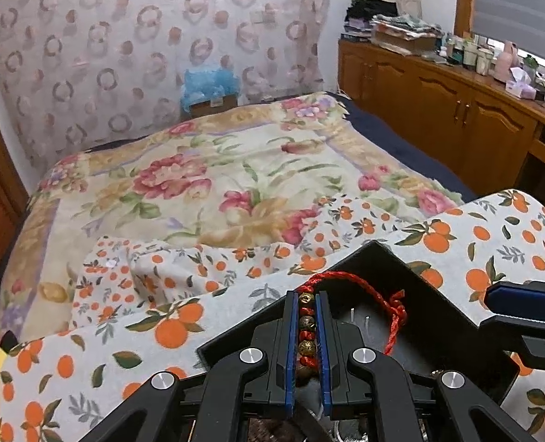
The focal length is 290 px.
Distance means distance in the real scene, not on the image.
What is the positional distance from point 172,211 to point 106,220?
227mm

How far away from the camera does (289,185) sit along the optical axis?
0.789 meters

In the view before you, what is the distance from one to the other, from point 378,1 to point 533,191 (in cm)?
156.7

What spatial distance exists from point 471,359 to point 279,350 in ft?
0.426

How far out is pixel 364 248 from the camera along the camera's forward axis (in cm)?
17.0

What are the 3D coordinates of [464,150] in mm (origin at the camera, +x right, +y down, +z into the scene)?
(929, -358, 1140)

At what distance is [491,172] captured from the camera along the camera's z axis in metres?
1.026

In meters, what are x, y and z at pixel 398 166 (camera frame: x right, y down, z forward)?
(0.396, -0.176, 0.836)

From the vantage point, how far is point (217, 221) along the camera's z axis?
69.9cm

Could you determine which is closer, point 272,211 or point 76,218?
point 272,211

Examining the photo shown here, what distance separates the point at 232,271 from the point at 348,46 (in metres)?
1.888

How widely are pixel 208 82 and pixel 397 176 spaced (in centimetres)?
139.4

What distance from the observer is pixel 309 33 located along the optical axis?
165.1 cm

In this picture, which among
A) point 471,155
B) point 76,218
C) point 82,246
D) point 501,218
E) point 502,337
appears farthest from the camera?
point 471,155

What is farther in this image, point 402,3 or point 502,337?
point 402,3

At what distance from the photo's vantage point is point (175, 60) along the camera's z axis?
1544 mm

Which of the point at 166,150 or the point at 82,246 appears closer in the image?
the point at 82,246

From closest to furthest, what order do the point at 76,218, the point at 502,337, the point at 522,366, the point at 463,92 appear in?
the point at 502,337 → the point at 522,366 → the point at 76,218 → the point at 463,92

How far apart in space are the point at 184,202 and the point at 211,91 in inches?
46.24

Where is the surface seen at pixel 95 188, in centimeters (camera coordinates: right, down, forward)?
(-65.6, -12.1, 90.1)

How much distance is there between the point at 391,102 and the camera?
1534 millimetres

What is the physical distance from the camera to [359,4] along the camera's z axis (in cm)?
148.3

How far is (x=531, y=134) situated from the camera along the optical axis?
0.760m
